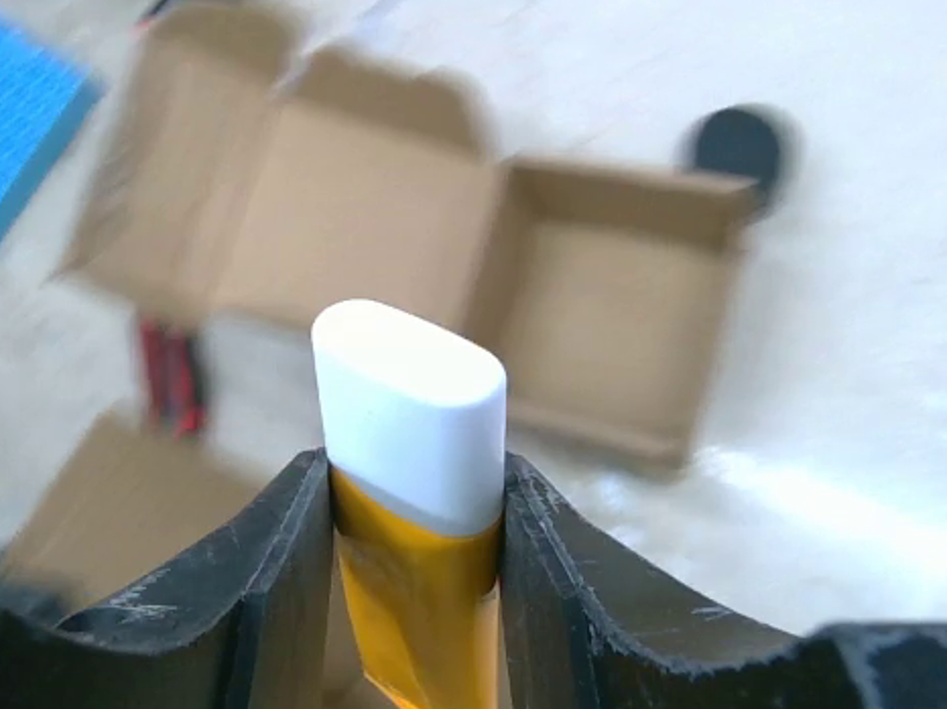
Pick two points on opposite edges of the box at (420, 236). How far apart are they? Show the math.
True size ≈ 27.2 cm
Endpoints: (117, 126), (715, 343)
Size in the image = √((715 - 117)² + (343 - 126)²) = 636 px
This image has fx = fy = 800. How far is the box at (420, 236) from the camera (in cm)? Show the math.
Depth = focal length · true size / size in the image = 800 · 27.2 / 636 = 34.2 cm
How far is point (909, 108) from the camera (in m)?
0.357
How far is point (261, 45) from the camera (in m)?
0.328
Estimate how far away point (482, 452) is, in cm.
11.4
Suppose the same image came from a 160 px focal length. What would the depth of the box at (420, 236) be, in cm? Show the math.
Depth = focal length · true size / size in the image = 160 · 27.2 / 636 = 6.8 cm
